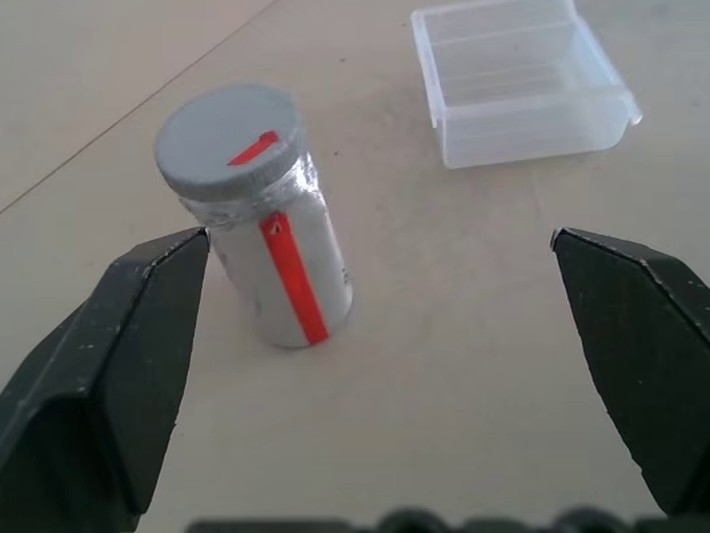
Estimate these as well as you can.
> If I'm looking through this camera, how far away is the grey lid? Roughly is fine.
17 cm.
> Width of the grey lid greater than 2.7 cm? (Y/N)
Y.
